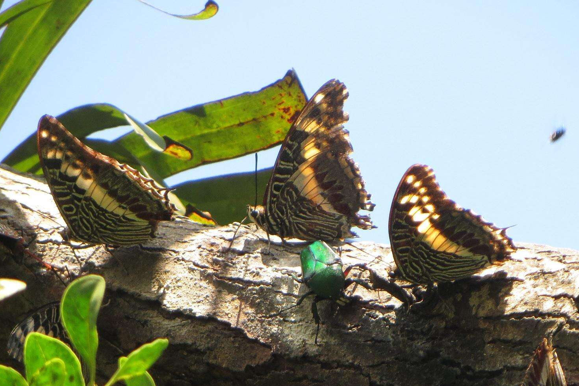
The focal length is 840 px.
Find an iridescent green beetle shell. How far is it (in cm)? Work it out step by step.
Location: (322, 270)
Opposite edges: (311, 244), (333, 298)
Apparent size = sqrt((333 - 311)**2 + (298 - 244)**2) = 58 px
True size ~ 2.1 cm
Depth = focal length * true size / apparent size = 840 * 2.1 / 58 = 30.4 cm
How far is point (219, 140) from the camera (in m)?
0.437
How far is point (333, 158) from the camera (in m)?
0.336
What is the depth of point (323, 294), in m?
0.302
